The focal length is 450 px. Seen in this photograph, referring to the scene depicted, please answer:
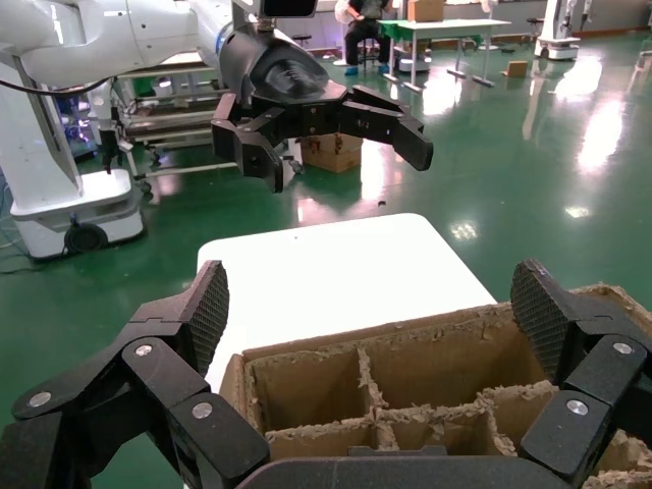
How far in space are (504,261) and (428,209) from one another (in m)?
0.61

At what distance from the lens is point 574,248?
7.408 feet

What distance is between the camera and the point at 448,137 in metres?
3.63

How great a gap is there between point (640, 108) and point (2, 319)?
512.5 centimetres

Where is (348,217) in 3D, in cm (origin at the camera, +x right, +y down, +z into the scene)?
(13.4, -15.6, 258.3)

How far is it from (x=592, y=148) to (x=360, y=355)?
11.969ft

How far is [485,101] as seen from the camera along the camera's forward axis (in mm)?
4429

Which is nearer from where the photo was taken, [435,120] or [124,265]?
[124,265]

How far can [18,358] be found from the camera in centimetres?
176.2

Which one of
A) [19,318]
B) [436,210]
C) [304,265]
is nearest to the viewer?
[304,265]

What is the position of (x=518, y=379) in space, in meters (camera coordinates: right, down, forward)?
(0.207, 0.145, 0.468)

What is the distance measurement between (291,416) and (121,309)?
177.6cm

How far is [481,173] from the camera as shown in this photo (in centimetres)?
301.9

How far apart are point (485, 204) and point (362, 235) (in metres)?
1.84

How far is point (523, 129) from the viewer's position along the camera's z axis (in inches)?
145.28

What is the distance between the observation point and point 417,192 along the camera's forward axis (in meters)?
2.82

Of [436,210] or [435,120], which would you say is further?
[435,120]

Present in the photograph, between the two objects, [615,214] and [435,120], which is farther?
[435,120]

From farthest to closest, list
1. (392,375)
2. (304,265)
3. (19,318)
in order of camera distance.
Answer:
(19,318) > (304,265) > (392,375)

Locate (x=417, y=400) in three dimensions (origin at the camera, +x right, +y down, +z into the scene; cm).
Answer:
(9.6, 16.5, 46.2)

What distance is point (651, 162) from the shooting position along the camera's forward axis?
308.2 cm

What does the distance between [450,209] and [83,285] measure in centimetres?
200.1

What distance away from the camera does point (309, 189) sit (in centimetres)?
290.4
